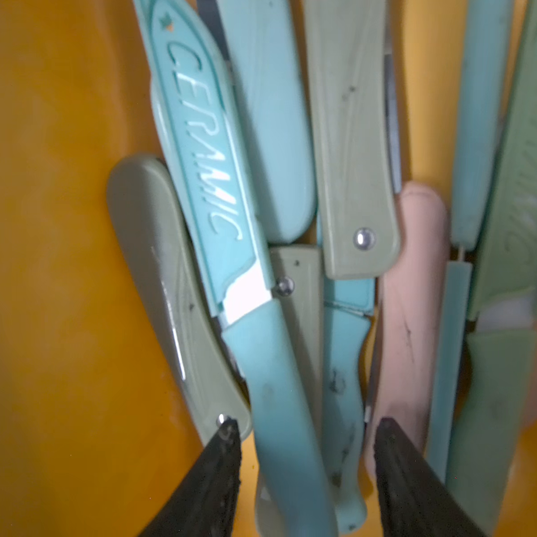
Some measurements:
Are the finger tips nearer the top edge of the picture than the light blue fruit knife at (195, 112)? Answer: No
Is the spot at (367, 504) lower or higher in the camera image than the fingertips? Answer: Lower
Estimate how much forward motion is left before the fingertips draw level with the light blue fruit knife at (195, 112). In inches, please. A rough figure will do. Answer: 1in
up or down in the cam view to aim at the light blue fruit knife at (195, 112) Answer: Up
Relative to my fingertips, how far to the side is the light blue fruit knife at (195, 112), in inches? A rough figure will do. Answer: Left 1in
